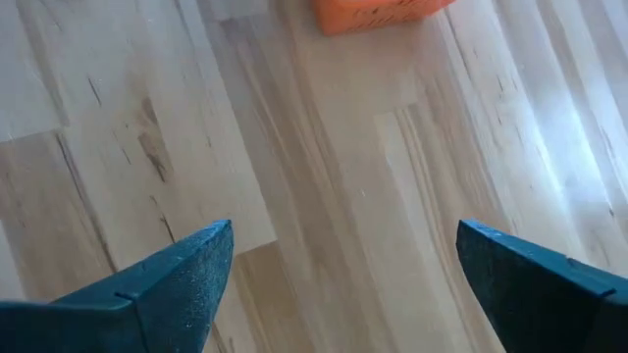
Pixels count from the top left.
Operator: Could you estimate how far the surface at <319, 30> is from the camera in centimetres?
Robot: approximately 22.0cm
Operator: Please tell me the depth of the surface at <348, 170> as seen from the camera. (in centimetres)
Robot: approximately 21.3cm
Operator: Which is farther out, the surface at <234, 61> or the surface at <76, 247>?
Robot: the surface at <234, 61>
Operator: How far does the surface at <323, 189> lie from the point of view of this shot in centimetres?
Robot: approximately 20.8cm
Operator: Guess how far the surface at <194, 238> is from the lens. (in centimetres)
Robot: approximately 9.0cm
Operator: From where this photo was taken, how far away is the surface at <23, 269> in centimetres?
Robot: approximately 16.5cm
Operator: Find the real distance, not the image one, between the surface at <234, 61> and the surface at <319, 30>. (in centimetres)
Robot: approximately 6.3cm
